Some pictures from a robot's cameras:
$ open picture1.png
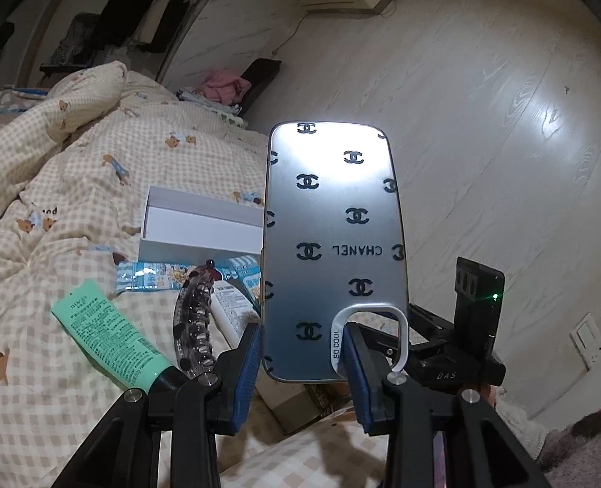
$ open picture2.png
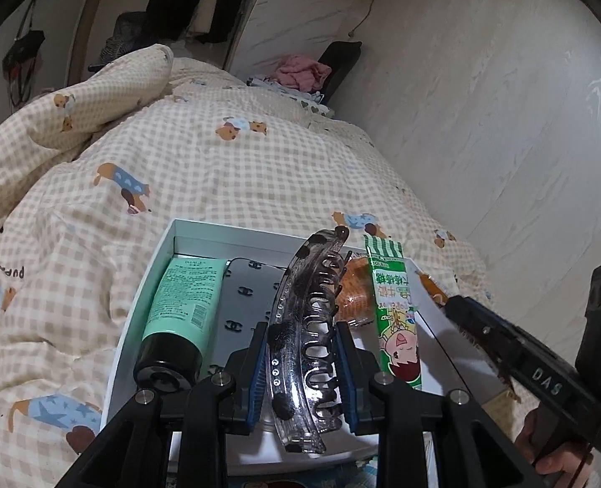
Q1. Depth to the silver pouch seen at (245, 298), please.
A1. about 18.9 centimetres

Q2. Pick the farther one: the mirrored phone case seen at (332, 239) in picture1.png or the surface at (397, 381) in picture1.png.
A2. the mirrored phone case seen at (332, 239) in picture1.png

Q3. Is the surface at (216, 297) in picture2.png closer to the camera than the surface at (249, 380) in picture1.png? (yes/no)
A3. no

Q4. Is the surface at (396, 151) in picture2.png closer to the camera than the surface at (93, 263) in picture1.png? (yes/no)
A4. no

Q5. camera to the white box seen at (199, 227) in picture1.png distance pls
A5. about 39.5 centimetres

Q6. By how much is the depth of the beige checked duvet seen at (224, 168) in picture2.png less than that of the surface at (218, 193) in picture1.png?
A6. 19.9 centimetres

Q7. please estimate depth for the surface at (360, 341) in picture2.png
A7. about 19.3 centimetres

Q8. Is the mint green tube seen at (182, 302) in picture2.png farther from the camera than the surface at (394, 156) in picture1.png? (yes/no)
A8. no

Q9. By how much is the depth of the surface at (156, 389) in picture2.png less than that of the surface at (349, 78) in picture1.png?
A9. 95.1 centimetres

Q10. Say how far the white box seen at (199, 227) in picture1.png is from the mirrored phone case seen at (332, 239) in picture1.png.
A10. about 32.2 centimetres

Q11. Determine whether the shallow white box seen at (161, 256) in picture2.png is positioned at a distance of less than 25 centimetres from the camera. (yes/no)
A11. yes

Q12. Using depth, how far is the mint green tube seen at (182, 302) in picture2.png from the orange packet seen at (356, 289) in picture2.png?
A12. about 12.6 centimetres

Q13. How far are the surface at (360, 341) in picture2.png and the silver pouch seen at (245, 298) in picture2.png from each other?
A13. about 9.8 centimetres

